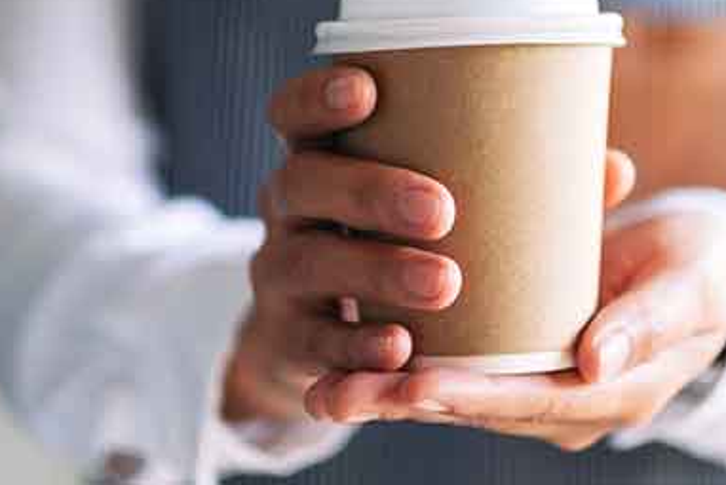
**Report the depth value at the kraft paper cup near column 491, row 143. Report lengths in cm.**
68.1 cm

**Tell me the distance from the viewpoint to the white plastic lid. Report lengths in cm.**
66.7 cm

